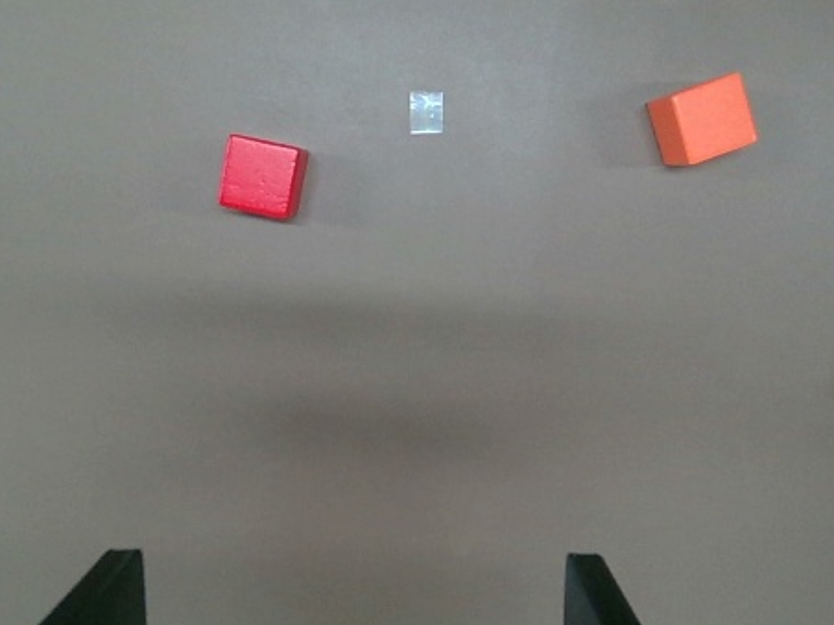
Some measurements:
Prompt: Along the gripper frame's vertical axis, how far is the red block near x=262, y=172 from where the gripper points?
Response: 0.121 m up

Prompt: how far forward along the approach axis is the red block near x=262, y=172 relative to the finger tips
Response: 0.343 m

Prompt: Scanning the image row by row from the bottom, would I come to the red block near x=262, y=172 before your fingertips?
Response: no

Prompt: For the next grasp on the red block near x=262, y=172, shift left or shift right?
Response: left

